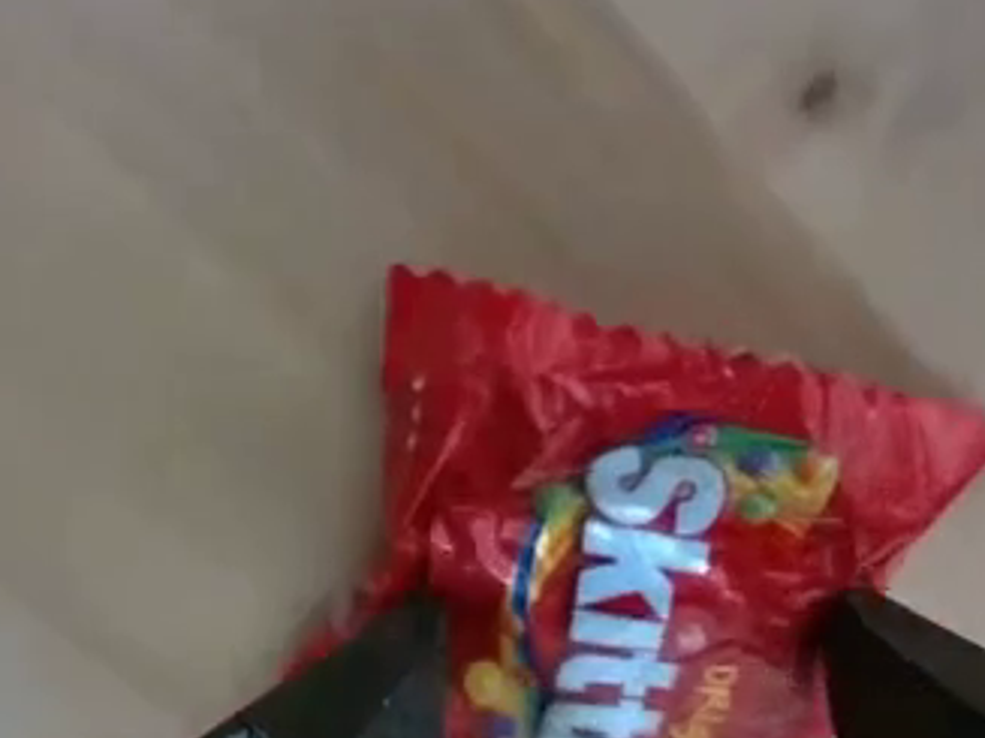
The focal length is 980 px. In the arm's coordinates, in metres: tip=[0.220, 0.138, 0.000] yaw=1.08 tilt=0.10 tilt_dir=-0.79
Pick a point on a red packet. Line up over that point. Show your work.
Red packet: at (631, 667)
Spot straight below the gripper: (663, 643)
Offset right in the image ≈ -0.004 m
Offset up in the image ≈ -0.003 m
Image right, in the arm's axes = (cos(yaw), sin(yaw)) = (cos(1.08), sin(1.08)) = (0.471, 0.882)
Image up, in the arm's axes = (-sin(yaw), cos(yaw)) = (-0.882, 0.471)
Move = offset right * image right + offset up * image up = -0.004 * (0.471, 0.882) + (-0.003) * (-0.882, 0.471) = (0.001, -0.005) m
Goal = tip + move = (0.220, 0.138) + (0.001, -0.005) = (0.221, 0.133) m
Distance to move = sqrt(0.001^2 + (-0.005)^2) = 0.005 m
Lined up before moving (within 0.02 m)? 0.005 < 0.02, so yes
